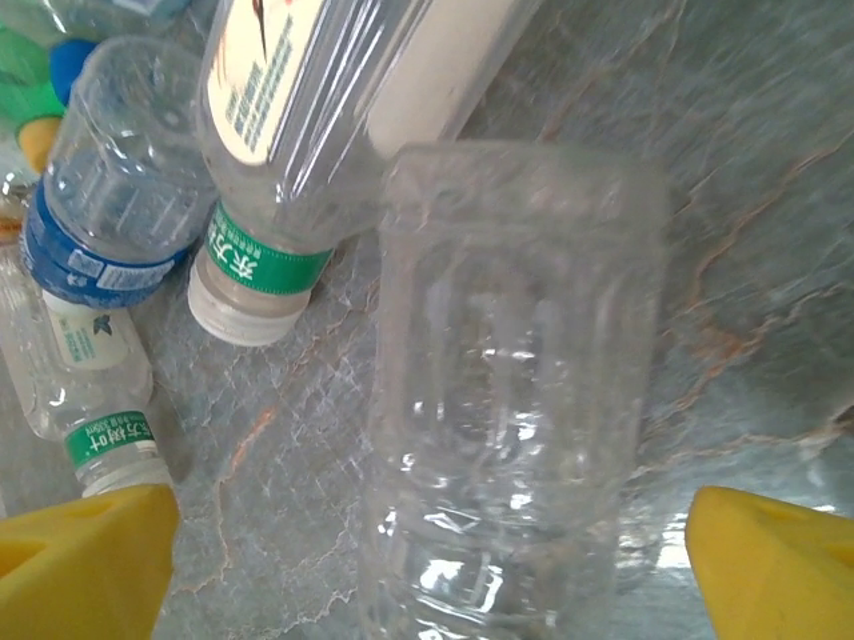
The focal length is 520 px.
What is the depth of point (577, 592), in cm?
15.0
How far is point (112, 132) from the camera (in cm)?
17.4
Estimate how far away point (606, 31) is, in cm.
12.8
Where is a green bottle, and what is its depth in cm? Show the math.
Pixel: (31, 107)
Opposite edges: (32, 42), (32, 167)
Span in pixels = 167 - 42 = 125 px
True span: about 6.1 cm
Distance from the camera = focal length * true span / span in pixels = 520 * 6.1 / 125 = 25.4 cm
